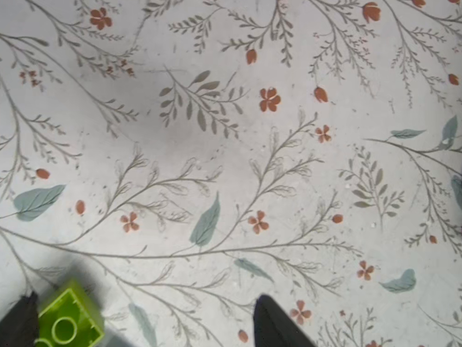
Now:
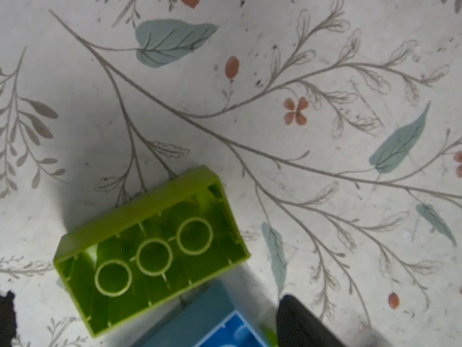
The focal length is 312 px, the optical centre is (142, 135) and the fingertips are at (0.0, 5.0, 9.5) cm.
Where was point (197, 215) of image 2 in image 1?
[63, 315]
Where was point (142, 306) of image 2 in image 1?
out of view
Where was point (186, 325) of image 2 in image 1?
out of view
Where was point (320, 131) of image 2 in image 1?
[150, 230]
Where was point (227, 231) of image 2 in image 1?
[85, 321]
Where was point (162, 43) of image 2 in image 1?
[32, 205]
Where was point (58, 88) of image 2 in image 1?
out of view
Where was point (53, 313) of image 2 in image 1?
out of view
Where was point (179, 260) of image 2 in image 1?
out of view
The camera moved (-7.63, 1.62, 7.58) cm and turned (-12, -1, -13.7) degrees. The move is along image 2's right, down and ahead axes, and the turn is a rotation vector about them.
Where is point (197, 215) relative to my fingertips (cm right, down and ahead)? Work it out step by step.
Same point in image 1: (63, 315)
Lens distortion: small
Without the rotation = (63, 315) rotated by (12, 1, 13.7) degrees = (46, 216)
Shift in x = 46 - 197 = -151 px
Pixels from centre = 46 - 142 = -96 px
Depth = (focal length · move right - pixels from centre · move ahead) / shift = (312 · (-7.63) - (-96) · 7.58) / (-151) = (-2380.56 - (-727.68)) / (-151) = -1652.88 / (-151) = 10.9 cm
Right of the camera ≈ 1.9 cm
Down from the camera ≈ 2.6 cm
Offset = (right, down, depth) - fingertips = (1.9, 2.6, 10.9) - (0.0, 5.0, 9.5) = (1.9, -2.4, 1.4) cm
Would closing now pinch that exact spot? no
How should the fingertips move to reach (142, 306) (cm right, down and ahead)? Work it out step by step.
Same point in image 1: out of view, so can't triangulate
Depth by eye ≈ 11.3 cm
Right of the camera ≈ 0.0 cm
Down from the camera ≈ 5.8 cm
Offset = (right, down, depth) - fingertips = (0.0, 5.8, 11.3) - (0.0, 5.0, 9.5) = (0.0, 0.8, 1.8) cm
Would closing now pinch that exact spot? maybe
